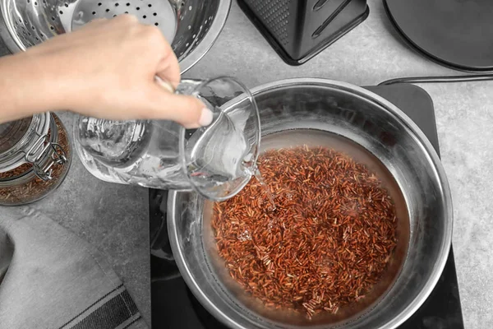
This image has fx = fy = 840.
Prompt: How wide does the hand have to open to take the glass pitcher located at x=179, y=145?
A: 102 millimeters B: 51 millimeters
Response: A

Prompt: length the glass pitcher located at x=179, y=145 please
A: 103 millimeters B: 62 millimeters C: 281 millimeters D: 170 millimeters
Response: D

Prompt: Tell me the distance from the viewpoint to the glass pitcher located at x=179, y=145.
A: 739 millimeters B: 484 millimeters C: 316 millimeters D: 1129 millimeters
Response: A

